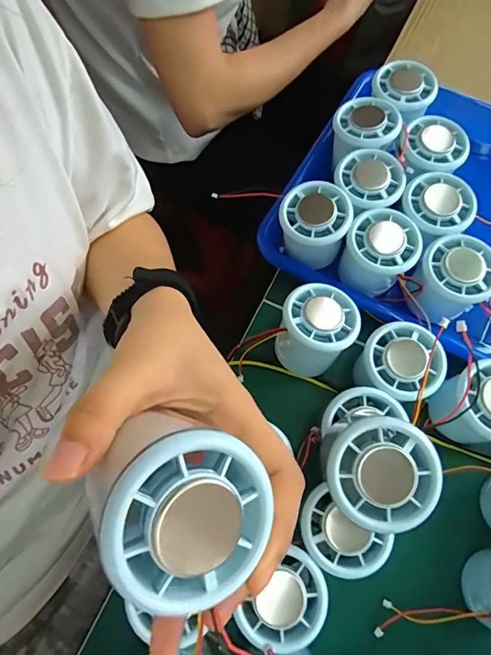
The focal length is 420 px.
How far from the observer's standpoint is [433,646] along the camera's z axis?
0.294 metres

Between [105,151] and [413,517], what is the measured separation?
0.299 m

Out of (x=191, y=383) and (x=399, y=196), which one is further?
(x=399, y=196)

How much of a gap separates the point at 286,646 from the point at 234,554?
151 millimetres

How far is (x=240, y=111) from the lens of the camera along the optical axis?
0.464 m

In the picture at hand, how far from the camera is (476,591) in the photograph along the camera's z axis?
0.965 ft

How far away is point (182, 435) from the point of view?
13.6cm

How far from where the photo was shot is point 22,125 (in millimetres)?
245

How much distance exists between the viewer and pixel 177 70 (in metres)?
0.399

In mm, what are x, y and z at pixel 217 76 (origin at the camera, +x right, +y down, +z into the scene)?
(-27, -241, 407)

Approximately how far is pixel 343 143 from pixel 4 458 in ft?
1.270

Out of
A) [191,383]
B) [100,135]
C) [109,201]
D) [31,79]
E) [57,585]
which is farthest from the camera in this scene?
[57,585]

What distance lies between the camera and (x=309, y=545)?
264 mm

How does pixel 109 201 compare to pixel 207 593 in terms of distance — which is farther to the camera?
pixel 109 201

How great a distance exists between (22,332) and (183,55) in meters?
0.287

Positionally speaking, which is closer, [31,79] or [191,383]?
[191,383]

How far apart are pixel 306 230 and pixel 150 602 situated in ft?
0.888

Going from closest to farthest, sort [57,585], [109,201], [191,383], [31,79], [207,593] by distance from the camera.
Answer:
[207,593], [191,383], [31,79], [109,201], [57,585]

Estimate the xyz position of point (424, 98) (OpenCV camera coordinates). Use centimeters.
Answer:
(15.7, -20.1, 37.2)

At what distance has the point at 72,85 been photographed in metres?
0.271

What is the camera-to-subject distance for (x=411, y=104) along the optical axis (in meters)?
0.370

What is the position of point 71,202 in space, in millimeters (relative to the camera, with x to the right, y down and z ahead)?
(-122, -88, 297)

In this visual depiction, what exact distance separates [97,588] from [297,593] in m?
0.297
